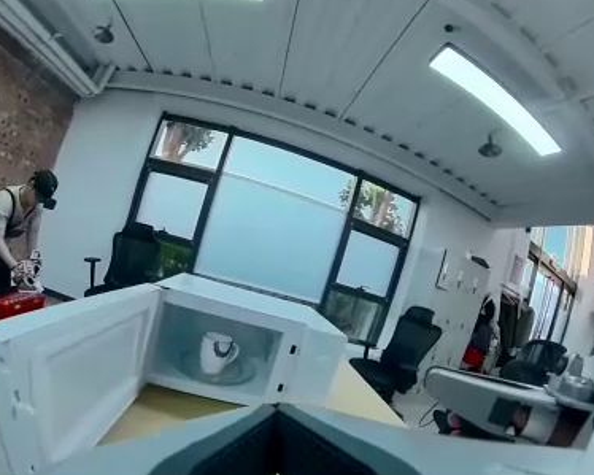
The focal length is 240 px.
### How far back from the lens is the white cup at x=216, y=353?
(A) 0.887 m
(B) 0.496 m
B

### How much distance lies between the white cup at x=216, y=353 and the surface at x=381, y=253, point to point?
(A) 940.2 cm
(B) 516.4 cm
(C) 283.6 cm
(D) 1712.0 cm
C

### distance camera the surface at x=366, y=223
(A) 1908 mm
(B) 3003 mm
B

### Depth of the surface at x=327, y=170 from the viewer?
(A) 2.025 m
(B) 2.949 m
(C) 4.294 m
B

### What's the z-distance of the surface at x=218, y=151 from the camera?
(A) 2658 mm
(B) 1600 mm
A

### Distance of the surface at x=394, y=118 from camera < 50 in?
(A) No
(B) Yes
A

